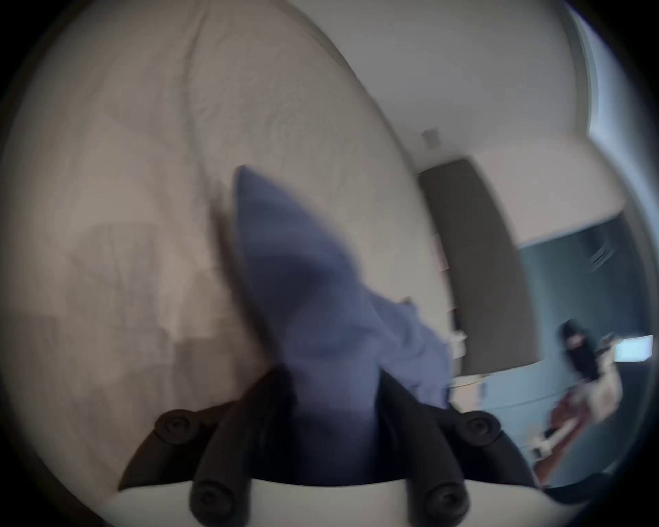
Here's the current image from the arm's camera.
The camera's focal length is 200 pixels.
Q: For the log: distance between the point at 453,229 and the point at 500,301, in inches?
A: 20.9 inches
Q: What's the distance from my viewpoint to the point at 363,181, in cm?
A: 28.2 centimetres
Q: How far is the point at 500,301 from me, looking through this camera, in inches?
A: 29.8 inches
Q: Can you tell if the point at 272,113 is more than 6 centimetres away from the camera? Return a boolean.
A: true
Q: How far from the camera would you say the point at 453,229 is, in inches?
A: 41.9 inches
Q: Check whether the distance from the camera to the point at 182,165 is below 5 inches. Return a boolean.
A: true
